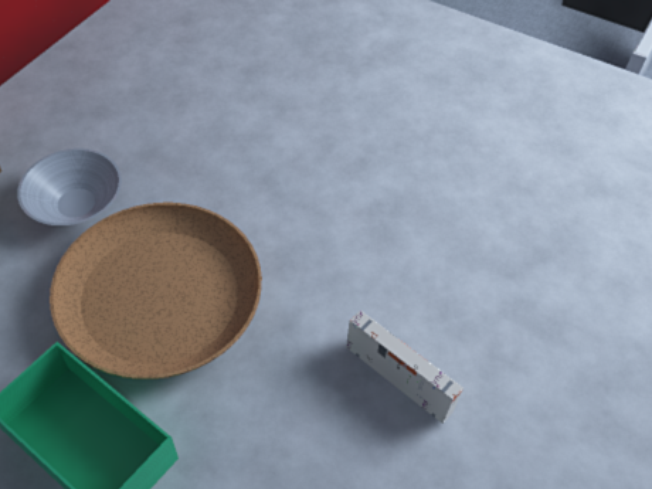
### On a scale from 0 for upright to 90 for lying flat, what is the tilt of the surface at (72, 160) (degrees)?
47

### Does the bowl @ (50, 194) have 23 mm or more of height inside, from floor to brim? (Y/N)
Y

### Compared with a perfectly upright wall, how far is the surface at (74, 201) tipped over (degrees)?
90

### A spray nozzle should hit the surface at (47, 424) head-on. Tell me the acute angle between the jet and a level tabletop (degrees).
90

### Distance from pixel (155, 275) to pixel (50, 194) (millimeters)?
216

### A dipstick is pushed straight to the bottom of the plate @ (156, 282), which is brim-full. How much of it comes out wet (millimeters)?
28

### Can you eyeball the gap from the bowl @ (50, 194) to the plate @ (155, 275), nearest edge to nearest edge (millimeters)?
8

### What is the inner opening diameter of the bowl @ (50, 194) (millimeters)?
137

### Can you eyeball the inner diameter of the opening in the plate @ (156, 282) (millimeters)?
262

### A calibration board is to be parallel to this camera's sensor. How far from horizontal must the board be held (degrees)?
37

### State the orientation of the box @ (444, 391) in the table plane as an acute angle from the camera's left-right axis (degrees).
41

